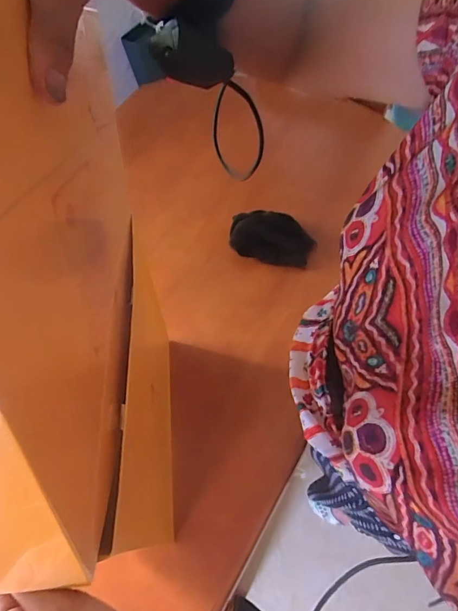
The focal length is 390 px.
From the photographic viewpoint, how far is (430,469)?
22.0cm

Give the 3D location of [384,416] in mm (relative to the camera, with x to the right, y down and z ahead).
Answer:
(101, 72, 255)

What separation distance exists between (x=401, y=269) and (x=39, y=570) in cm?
32.4

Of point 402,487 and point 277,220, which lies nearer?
point 402,487

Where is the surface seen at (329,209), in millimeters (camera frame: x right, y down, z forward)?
(197, -189, 774)

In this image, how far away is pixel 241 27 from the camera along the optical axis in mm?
307

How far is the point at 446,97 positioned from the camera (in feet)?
0.842

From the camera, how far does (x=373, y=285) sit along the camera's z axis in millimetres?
312

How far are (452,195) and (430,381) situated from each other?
117 mm

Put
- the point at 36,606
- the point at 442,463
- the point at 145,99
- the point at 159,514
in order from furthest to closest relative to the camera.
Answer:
the point at 145,99 → the point at 159,514 → the point at 36,606 → the point at 442,463

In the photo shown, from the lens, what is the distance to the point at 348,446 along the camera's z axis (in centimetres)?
27.9

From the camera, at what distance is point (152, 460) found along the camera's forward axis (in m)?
0.611

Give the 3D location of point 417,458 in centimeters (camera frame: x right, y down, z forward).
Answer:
(10.9, 8.9, 22.7)

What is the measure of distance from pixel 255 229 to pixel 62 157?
499mm

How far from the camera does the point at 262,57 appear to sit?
13.32 inches

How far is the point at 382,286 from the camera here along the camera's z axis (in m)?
0.304

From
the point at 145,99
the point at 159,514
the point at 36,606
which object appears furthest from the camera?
the point at 145,99

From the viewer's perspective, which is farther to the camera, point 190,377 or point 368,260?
point 190,377

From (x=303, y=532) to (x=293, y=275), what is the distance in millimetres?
916

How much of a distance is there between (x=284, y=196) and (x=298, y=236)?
5.28 inches

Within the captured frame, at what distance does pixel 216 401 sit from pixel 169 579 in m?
0.247

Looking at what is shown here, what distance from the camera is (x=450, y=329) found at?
0.768 feet
